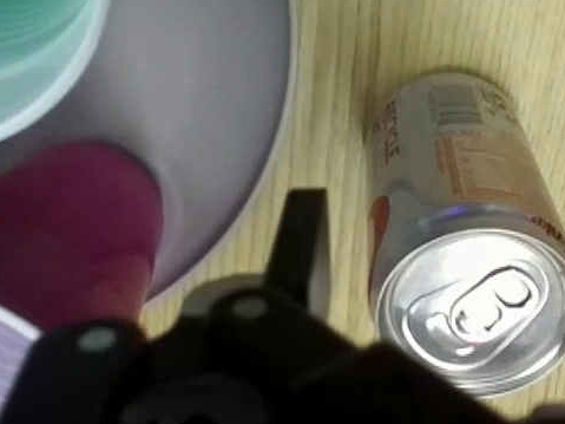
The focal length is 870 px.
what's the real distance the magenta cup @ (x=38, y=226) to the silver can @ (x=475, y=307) About 4.9 inches
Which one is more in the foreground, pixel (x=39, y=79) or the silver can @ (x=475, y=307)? Pixel (x=39, y=79)
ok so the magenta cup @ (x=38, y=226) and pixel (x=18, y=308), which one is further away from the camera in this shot The magenta cup @ (x=38, y=226)
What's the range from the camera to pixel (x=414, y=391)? About 3.7 inches
